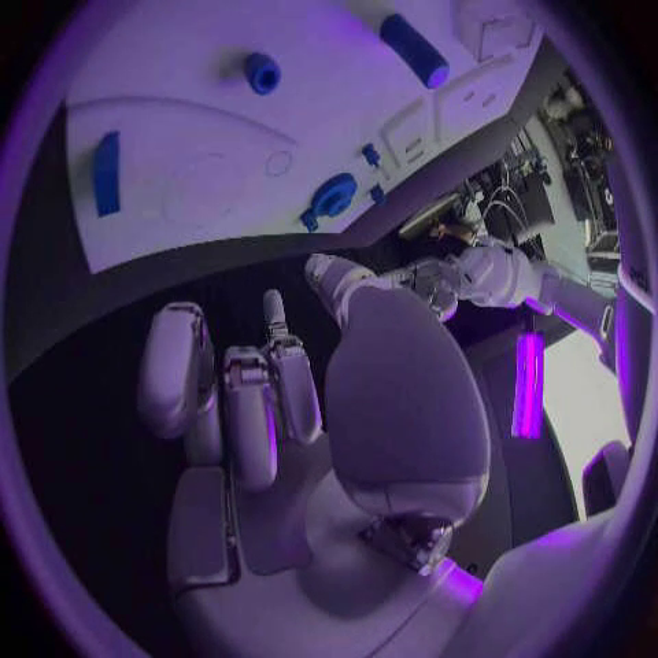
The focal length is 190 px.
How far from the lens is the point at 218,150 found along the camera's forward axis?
83mm

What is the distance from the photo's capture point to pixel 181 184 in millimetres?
85

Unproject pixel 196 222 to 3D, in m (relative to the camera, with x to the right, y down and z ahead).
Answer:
(-0.106, -0.072, 0.125)

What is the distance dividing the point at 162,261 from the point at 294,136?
155mm

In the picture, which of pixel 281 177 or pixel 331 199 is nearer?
pixel 281 177

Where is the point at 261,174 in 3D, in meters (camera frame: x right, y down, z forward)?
(-0.050, -0.100, 0.125)

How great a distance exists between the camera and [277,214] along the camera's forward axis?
0.635 feet

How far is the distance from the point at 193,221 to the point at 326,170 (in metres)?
0.134

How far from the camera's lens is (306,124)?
0.329 ft

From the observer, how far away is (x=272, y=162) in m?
0.120

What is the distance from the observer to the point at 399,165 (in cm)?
20.6

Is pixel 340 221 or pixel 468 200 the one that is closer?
pixel 340 221

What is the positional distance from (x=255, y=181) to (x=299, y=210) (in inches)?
3.52

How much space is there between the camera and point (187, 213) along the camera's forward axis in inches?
4.28

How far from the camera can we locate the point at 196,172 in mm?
86

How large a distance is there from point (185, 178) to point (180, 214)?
0.098 feet

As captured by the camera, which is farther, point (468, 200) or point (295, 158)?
point (468, 200)

